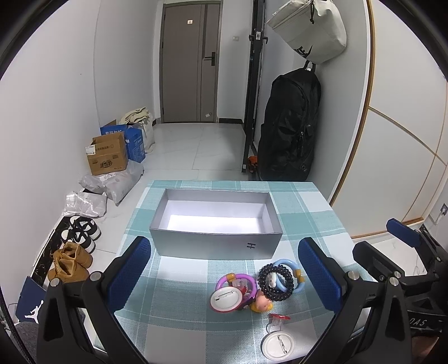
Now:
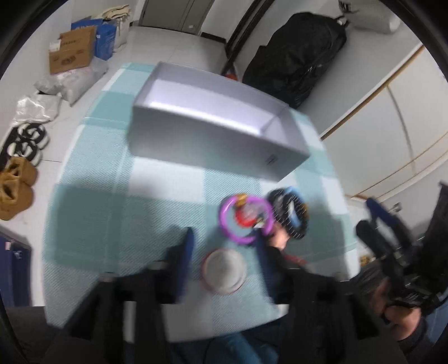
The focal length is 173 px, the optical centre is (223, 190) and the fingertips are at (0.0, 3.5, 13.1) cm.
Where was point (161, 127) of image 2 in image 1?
[170, 239]
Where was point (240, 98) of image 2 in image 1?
[232, 201]
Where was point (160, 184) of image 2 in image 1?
[177, 272]
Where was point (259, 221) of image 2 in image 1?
[245, 291]
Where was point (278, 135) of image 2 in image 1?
[267, 219]
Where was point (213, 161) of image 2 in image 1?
[211, 253]
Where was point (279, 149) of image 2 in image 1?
[256, 237]
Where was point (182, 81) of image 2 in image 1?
[186, 199]
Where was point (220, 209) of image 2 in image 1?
[216, 286]
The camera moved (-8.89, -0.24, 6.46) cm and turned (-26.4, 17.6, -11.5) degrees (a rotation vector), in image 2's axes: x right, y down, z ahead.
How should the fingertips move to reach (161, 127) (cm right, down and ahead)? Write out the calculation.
In image 1: (170, 239)
Lens distortion: small
With the camera's turn undone = (170, 239) rotated by (26.4, -17.6, 11.5) degrees = (102, 139)
Parallax in x = 102 − 161 = -59 px
Pixels from centre = 102 − 223 = -121 px
Depth = (focal length × move right − pixels from centre × move ahead) / parallax = (173 × (-8.89) − (-121) × 6.46) / (-59) = (-1537.97 − (-781.66)) / (-59) = -756.31 / (-59) = 12.8 cm
Right of the camera ≈ -5.1 cm
Down from the camera ≈ -5.2 cm
From the fingertips = (right, down, depth) − fingertips = (-5.1, -5.2, 12.8) − (0.0, 3.5, 13.1) = (-5.1, -8.7, -0.3) cm
Between the fingers? no
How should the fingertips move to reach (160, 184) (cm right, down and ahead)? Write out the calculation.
In image 1: (177, 272)
Lens distortion: too large to triangulate
Depth by eye ≈ 15.3 cm
Right of the camera ≈ -5.8 cm
Down from the camera ≈ -0.6 cm
From the fingertips = (right, down, depth) − fingertips = (-5.8, -0.6, 15.3) − (0.0, 3.5, 13.1) = (-5.8, -4.1, 2.2) cm
Between the fingers? no
